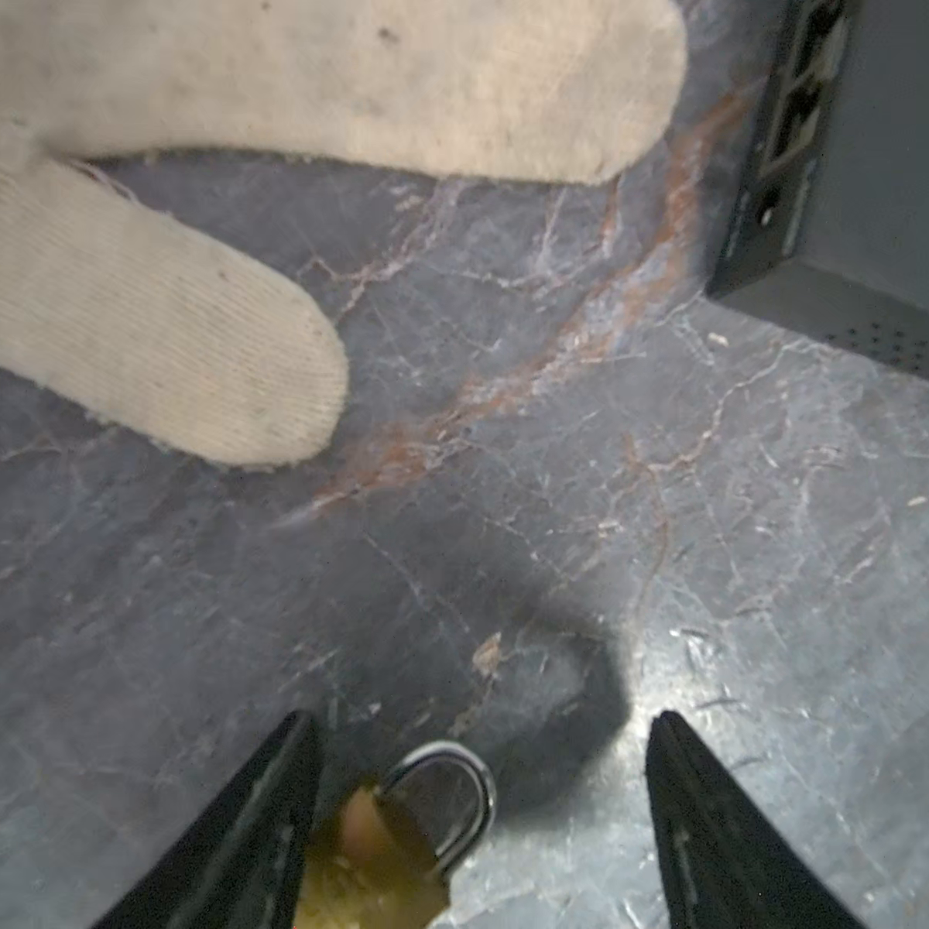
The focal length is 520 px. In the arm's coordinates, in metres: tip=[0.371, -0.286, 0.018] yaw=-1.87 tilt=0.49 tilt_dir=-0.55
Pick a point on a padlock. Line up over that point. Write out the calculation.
Padlock: at (374, 882)
Where the gripper would land: (470, 727)
Error right in the image ≈ -0.018 m
Error up in the image ≈ -0.015 m
Image right, in the arm's axes = (cos(yaw), sin(yaw)) = (cos(-1.87), sin(-1.87)) = (-0.295, -0.956)
Image up, in the arm's axes = (-sin(yaw), cos(yaw)) = (0.956, -0.295)
Move = error right × image right + error up × image up = -0.018 × (-0.295, -0.956) + (-0.015) × (0.956, -0.295) = (-0.009, 0.022) m
Goal = tip + move = (0.371, -0.286) + (-0.009, 0.022) = (0.362, -0.264) m
Length of the move = √((-0.009)² + 0.022²) = 0.024 m
Already lined up (within 0.02 m)? 0.024 ≥ 0.02, so no
